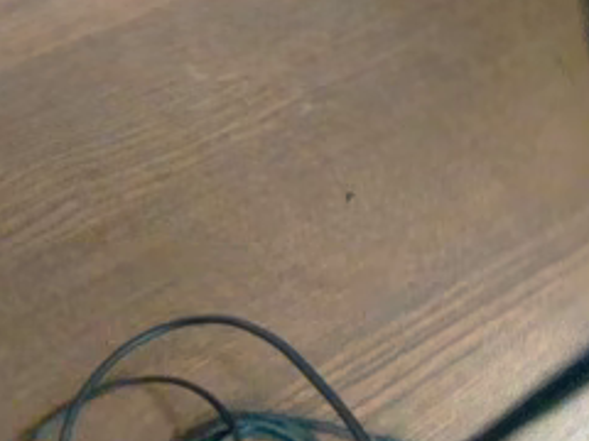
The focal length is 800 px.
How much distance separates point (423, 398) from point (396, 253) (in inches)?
3.26

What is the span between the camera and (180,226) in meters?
0.44

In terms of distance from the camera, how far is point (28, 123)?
45.3 centimetres

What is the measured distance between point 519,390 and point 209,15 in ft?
0.95

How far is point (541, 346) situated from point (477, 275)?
0.177ft

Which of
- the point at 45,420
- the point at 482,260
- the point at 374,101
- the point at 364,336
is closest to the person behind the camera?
the point at 45,420

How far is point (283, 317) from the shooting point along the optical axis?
427 millimetres

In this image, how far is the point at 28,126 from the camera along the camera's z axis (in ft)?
1.49

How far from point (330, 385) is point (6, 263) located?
0.17 meters

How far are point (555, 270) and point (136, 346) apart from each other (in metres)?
0.24

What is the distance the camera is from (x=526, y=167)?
48.6cm

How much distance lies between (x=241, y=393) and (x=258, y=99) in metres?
0.17

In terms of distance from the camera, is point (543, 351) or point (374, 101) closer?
point (543, 351)

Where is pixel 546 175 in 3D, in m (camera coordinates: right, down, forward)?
(0.158, -0.029, 0.485)

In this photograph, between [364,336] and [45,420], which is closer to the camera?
[45,420]

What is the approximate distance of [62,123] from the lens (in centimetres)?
45.6

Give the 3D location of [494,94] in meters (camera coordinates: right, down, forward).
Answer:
(0.130, -0.082, 0.505)

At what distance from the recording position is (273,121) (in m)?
0.47

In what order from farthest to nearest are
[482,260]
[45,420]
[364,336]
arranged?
1. [482,260]
2. [364,336]
3. [45,420]

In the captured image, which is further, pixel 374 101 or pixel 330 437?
pixel 374 101

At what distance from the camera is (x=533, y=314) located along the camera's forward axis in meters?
0.45

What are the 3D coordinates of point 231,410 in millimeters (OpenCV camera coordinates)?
(-30, 94, 404)

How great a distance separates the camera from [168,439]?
39.5 cm
